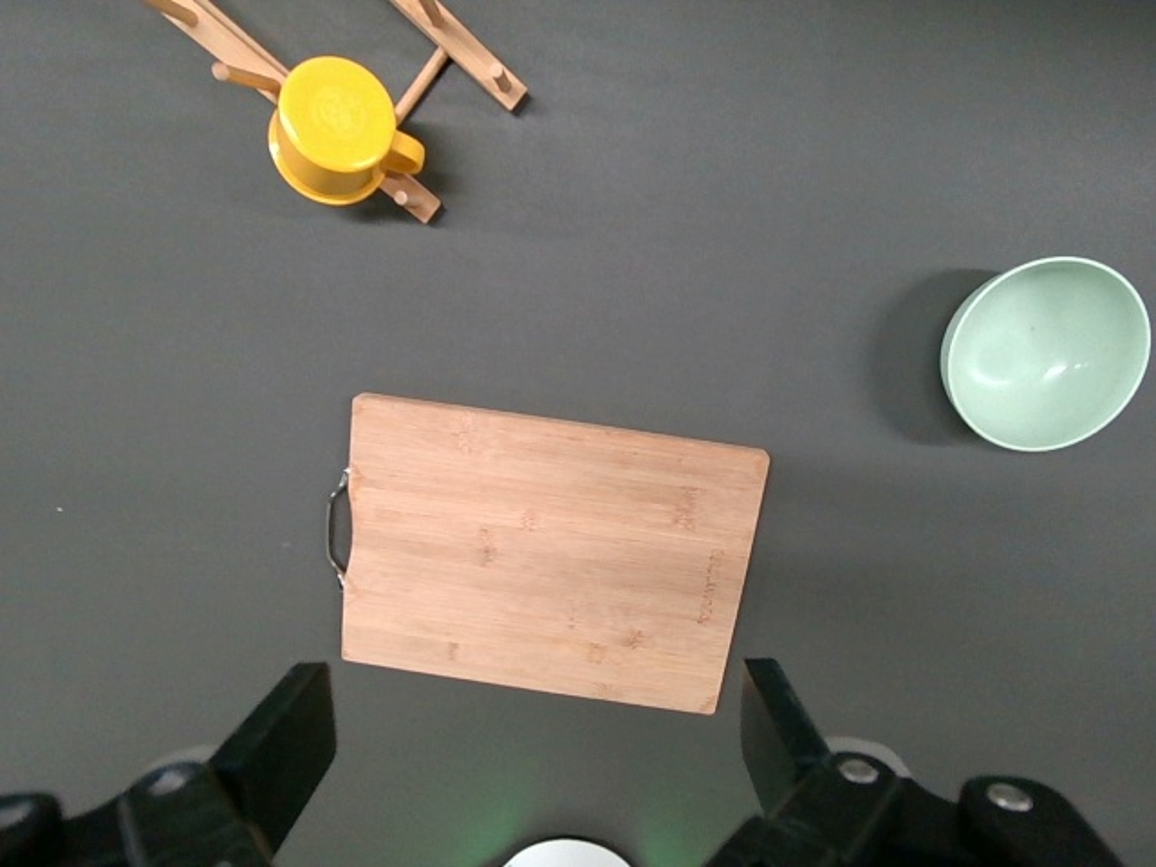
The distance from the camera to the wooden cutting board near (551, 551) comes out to 57 centimetres.
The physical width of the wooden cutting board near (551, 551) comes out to 33 centimetres.
